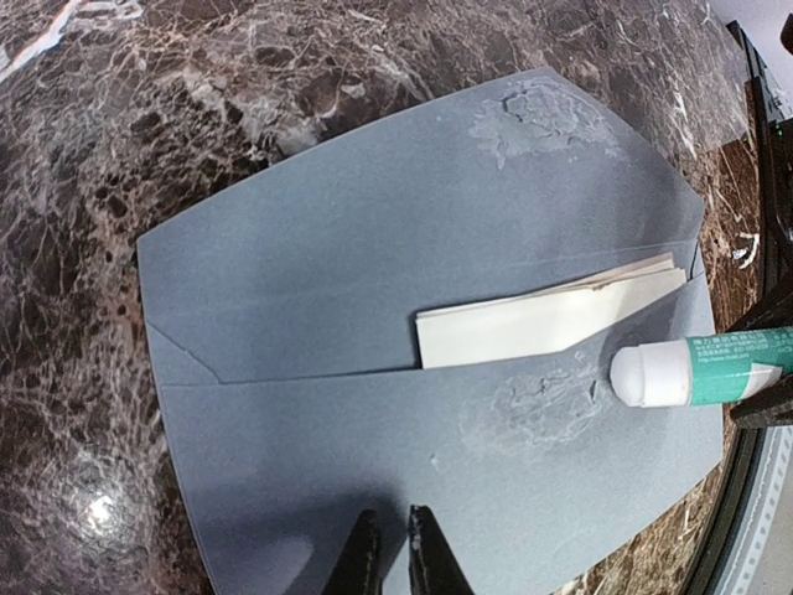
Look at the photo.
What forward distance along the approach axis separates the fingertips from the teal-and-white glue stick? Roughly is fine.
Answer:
The fingertips would come level with the teal-and-white glue stick after a forward move of 21 mm.
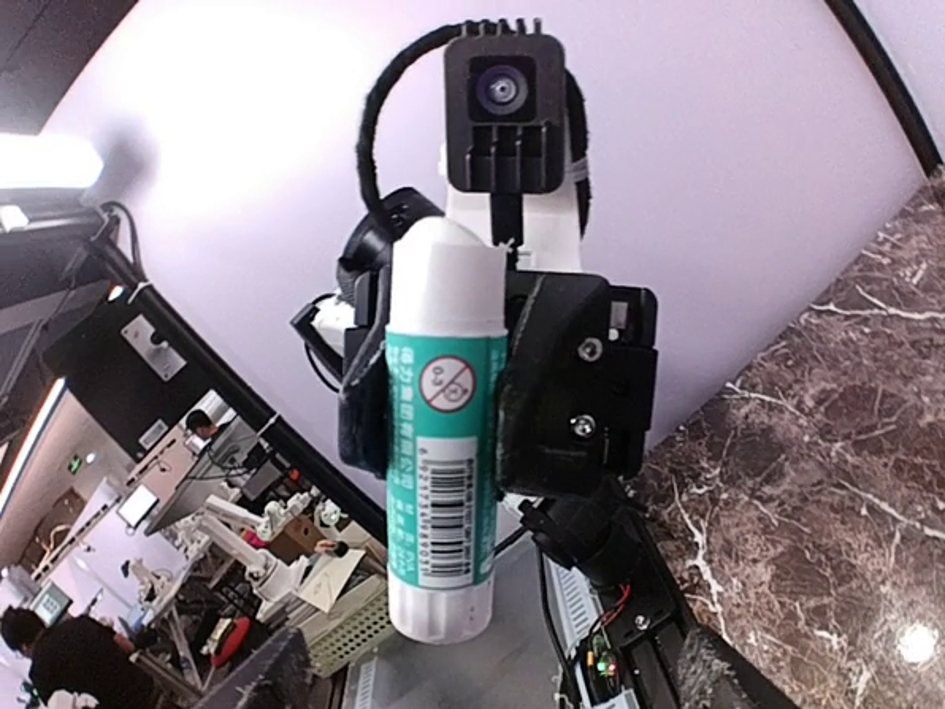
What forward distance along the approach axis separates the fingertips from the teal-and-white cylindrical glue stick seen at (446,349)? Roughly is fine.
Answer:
The fingertips would come level with the teal-and-white cylindrical glue stick after a forward move of 25 mm.
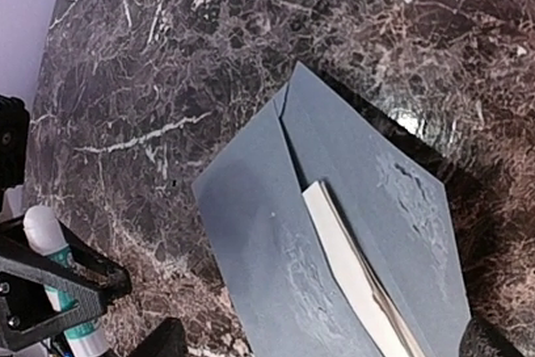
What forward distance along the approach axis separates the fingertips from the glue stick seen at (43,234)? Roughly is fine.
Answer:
The fingertips would come level with the glue stick seen at (43,234) after a forward move of 95 mm.
